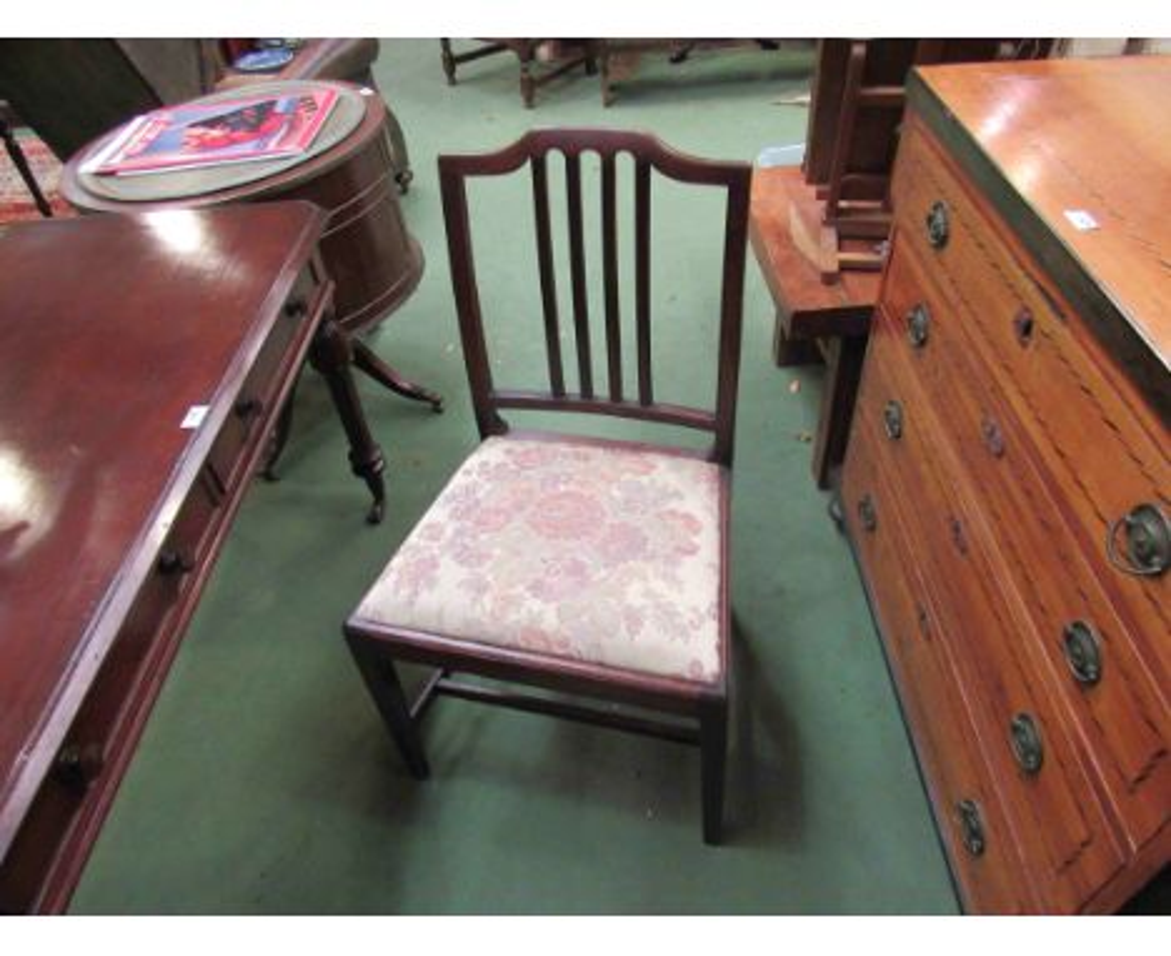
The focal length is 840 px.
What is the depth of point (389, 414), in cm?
129.3
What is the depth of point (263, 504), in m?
1.168
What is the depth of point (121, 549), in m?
0.531
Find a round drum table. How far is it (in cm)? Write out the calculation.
Position in the image: (306, 176)
Edges: (111, 131), (421, 256)
Apparent span = sqrt((421 - 111)^2 + (256 - 131)^2) = 334 px
Real span: about 41.5 cm
Distance from the camera = focal length * real span / apparent span = 840 * 41.5 / 334 = 104.4 cm
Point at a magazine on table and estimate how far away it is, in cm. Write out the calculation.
Position in the image: (216, 133)
Edges: (83, 166), (331, 108)
Apparent span = sqrt((331 - 83)^2 + (166 - 108)^2) = 255 px
Real span: about 31.6 cm
Distance from the camera = focal length * real span / apparent span = 840 * 31.6 / 255 = 104.1 cm
